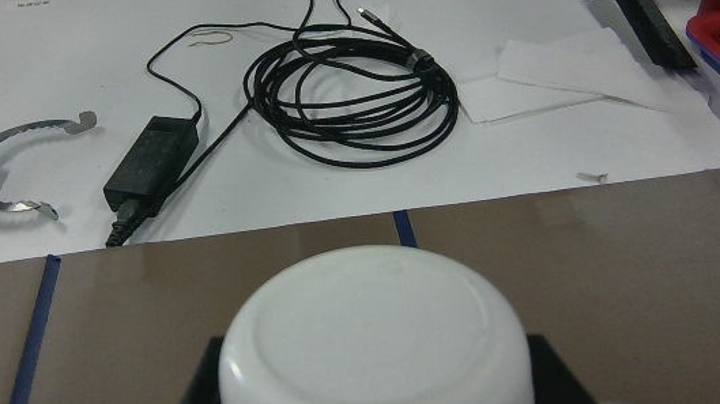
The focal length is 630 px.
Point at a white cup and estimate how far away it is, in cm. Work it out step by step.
Location: (372, 354)
Edges: (221, 355), (528, 355)
Apparent size = 528 - 221 = 307 px
Real size ~ 5.7 cm
Distance = focal length * real size / apparent size = 630 * 5.7 / 307 = 11.7 cm
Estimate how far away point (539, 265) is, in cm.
39.7
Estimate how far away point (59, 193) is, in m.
0.591
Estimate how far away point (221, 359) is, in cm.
12.8
